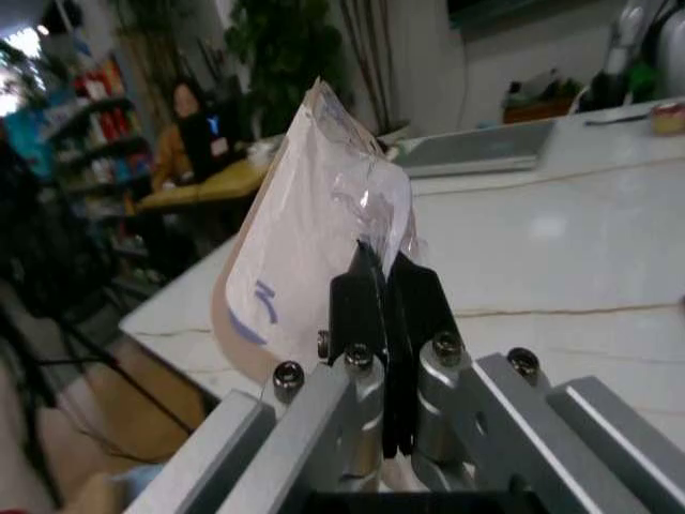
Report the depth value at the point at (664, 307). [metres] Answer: about 0.301 metres
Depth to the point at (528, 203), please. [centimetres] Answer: about 51.3 centimetres
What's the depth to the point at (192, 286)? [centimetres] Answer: about 70.2 centimetres
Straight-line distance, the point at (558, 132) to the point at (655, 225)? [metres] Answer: about 0.350 metres
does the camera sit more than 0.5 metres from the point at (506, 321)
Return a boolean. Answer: false
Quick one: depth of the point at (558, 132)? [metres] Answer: about 0.682 metres
